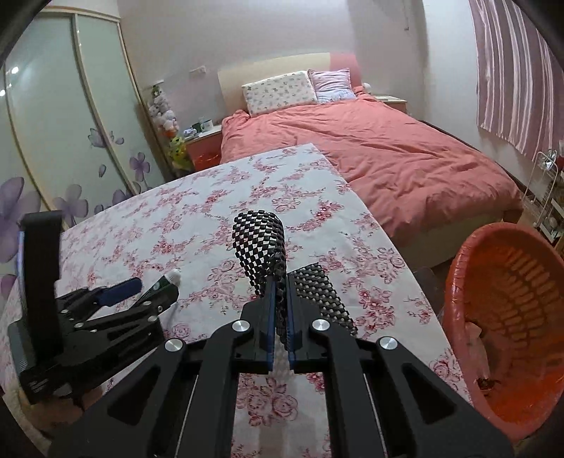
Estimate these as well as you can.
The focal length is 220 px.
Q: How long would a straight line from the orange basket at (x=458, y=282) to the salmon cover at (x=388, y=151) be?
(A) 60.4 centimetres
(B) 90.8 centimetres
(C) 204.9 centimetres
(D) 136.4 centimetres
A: (B) 90.8 centimetres
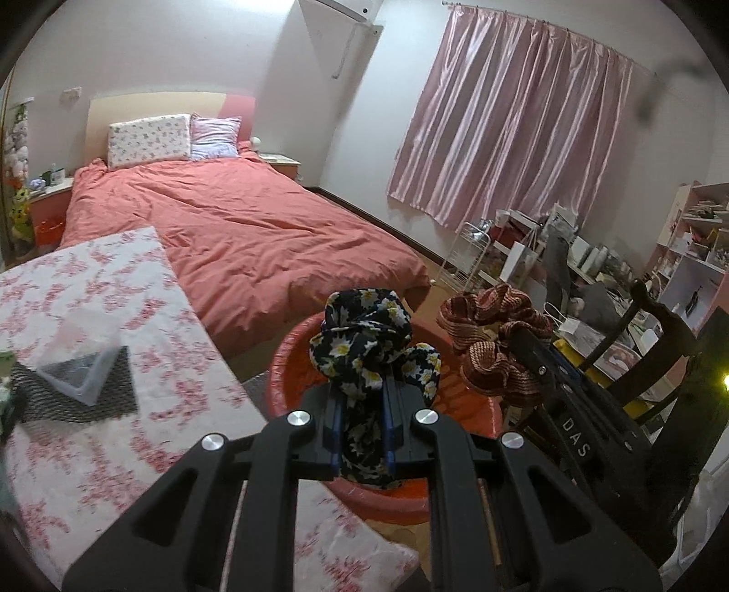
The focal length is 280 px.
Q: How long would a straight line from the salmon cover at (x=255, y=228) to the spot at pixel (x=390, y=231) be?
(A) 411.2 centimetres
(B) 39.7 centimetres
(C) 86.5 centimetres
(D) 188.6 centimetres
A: (D) 188.6 centimetres
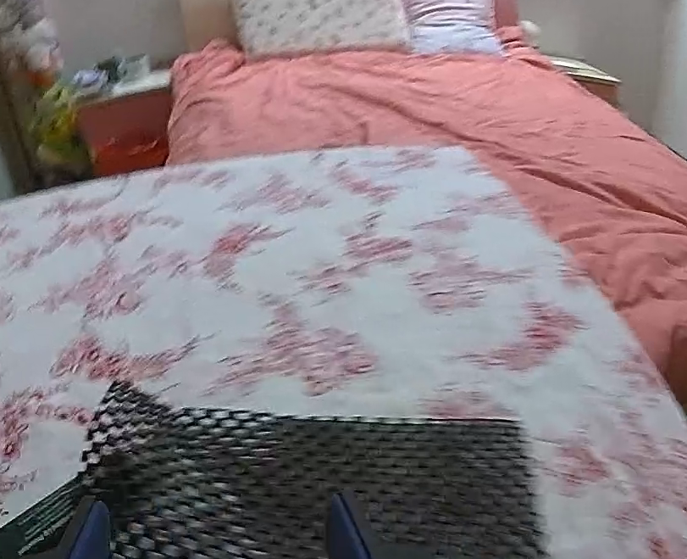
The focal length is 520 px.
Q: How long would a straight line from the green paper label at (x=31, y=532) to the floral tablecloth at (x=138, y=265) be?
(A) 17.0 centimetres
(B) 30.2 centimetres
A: (A) 17.0 centimetres
